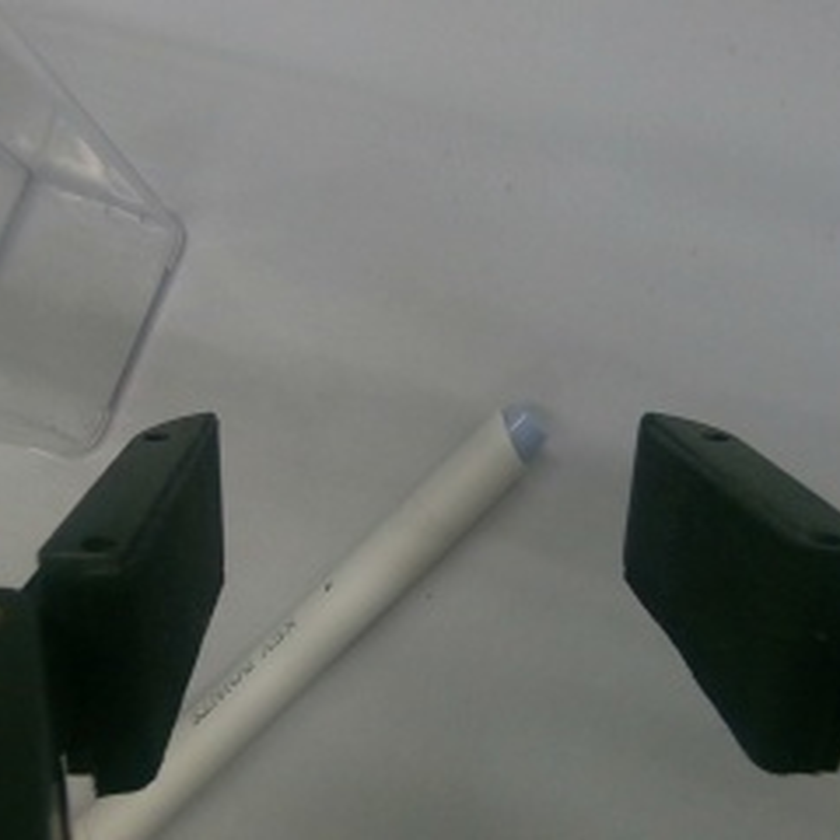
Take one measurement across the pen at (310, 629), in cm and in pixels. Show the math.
Real size ≈ 1.2 cm
Edges: (294, 612), (338, 657)
Size in the image = sqrt((338 - 294)^2 + (657 - 612)^2) = 63 px
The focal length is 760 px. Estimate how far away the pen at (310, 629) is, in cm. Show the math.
Depth = focal length * real size / size in the image = 760 * 1.2 / 63 = 14.5 cm
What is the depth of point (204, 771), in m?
0.15
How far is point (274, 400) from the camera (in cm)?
16.8
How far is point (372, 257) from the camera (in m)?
0.17
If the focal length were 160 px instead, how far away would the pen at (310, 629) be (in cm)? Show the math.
Depth = focal length * real size / size in the image = 160 * 1.2 / 63 = 3.0 cm
